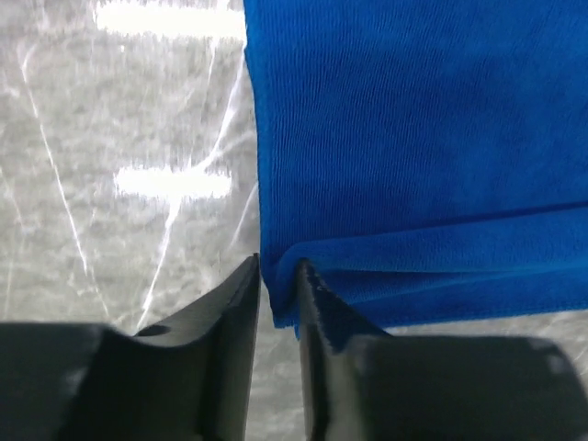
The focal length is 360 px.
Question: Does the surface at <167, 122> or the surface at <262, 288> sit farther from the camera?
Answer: The surface at <262, 288>, I'd say.

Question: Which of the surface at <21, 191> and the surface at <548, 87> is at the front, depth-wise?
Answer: The surface at <548, 87> is nearer.

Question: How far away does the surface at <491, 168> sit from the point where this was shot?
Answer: 14.8 cm, roughly.

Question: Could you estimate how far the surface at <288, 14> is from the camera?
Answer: Somewhere near 12.8 cm.

